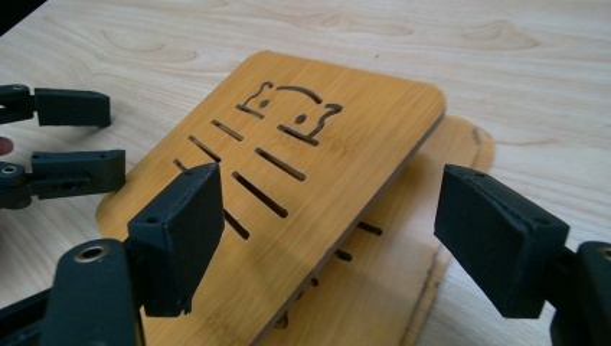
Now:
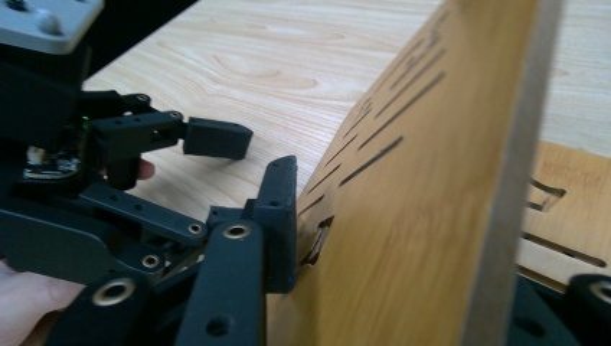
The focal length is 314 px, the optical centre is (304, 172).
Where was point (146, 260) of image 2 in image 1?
out of view
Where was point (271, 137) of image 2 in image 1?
[148, 114]
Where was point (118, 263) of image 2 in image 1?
out of view
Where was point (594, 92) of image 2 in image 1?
[429, 50]
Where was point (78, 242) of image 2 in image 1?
moved
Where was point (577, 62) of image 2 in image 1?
[422, 21]
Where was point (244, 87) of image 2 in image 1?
[128, 63]
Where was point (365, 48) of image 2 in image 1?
[246, 15]
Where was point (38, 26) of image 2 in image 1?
out of view
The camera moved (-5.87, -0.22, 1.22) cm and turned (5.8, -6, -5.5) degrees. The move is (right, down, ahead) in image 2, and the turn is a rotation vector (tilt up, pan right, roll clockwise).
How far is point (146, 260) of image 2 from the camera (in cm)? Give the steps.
In image 1: out of view, so can't triangulate
Estimated depth: about 11.3 cm
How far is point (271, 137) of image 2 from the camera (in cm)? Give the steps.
In image 1: (148, 114)
Lens distortion: small
Without the rotation = (148, 114) rotated by (-5.8, 6, 5.5) degrees = (193, 136)
Shift in x = 193 - 271 = -78 px
Pixels from centre = 193 - 304 = -111 px
Depth = (focal length * move right - pixels from centre * move ahead) / shift = (314 * (-5.87) - (-111) * 1.22) / (-78) = (-1843.18 - (-135.42)) / (-78) = -1707.76 / (-78) = 21.9 cm
